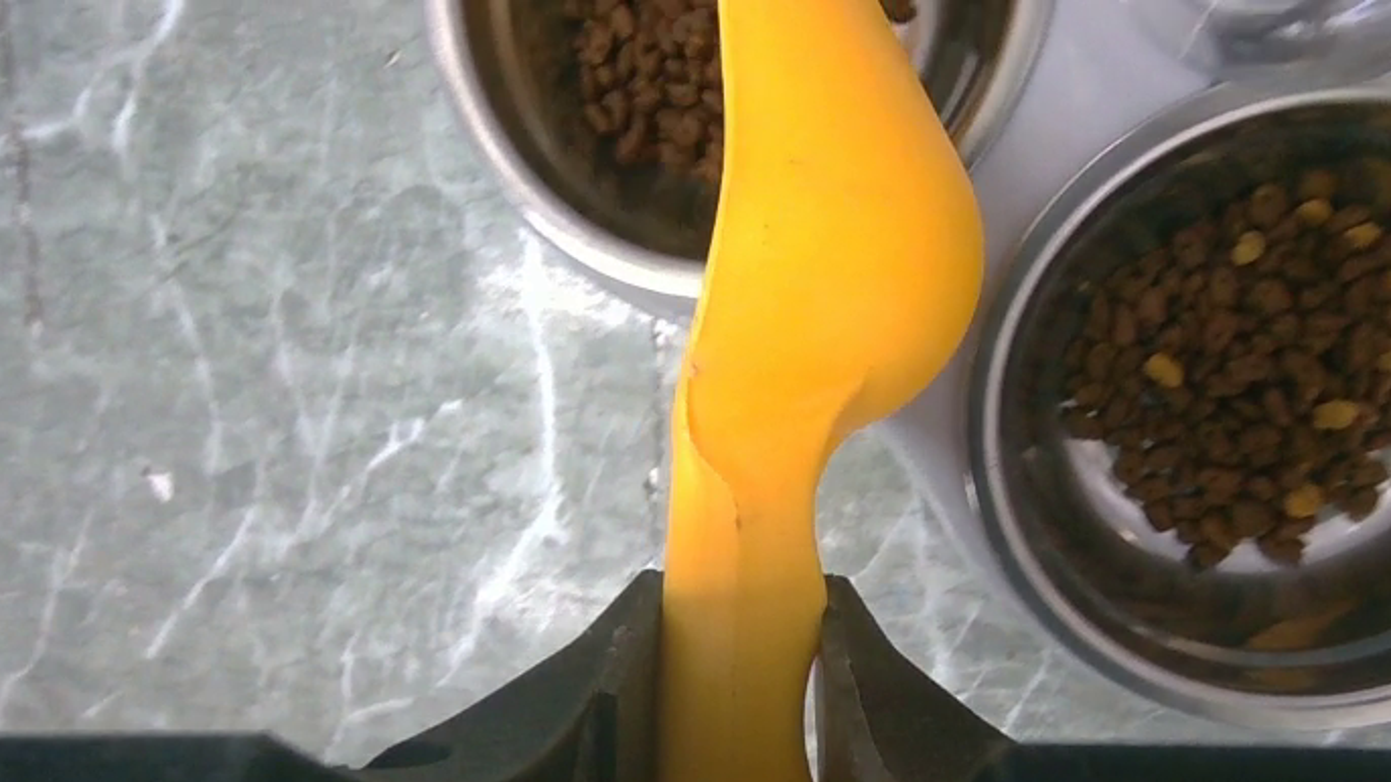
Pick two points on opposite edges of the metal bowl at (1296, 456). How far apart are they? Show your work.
True span ≈ 12.9 cm
Endpoints: (1296, 92), (1296, 726)
Span in the image = 726 − 92 = 634 px
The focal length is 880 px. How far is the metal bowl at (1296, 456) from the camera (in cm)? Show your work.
Depth = focal length × true span ÷ span in the image = 880 × 12.9 ÷ 634 = 17.9 cm
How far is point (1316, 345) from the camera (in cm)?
19.2
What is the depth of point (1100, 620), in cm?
19.5
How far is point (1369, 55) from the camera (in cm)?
15.7
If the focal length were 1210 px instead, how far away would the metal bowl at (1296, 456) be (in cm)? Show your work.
Depth = focal length × true span ÷ span in the image = 1210 × 12.9 ÷ 634 = 24.6 cm
